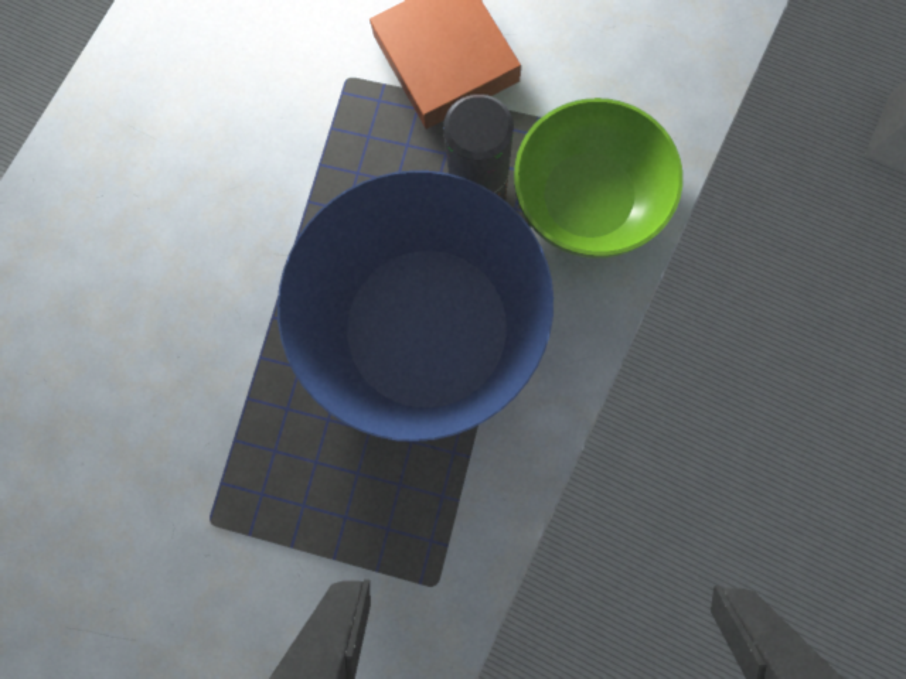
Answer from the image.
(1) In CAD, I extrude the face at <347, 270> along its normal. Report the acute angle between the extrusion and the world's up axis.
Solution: 74°
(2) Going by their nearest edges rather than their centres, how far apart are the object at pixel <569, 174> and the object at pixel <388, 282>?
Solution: 4 centimeters
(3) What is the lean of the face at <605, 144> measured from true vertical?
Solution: 52°
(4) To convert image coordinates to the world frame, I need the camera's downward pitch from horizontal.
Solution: 80°
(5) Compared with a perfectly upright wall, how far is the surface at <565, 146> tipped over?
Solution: 51°
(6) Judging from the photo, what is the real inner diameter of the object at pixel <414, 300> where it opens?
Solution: 20 centimeters
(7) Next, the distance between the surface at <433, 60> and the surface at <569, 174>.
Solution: 17 centimeters
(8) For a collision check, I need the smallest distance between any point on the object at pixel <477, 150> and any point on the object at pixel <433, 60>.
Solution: 6 centimeters
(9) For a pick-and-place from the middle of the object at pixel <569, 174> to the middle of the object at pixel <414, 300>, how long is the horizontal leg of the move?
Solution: 20 centimeters
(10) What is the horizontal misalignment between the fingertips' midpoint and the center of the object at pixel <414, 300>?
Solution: 15 centimeters
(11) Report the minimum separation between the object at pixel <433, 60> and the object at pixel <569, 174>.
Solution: 6 centimeters
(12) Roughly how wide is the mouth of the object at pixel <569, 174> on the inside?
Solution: 14 centimeters
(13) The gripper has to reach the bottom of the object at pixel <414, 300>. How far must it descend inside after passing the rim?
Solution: 11 centimeters
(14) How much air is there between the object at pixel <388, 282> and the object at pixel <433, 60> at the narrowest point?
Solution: 11 centimeters
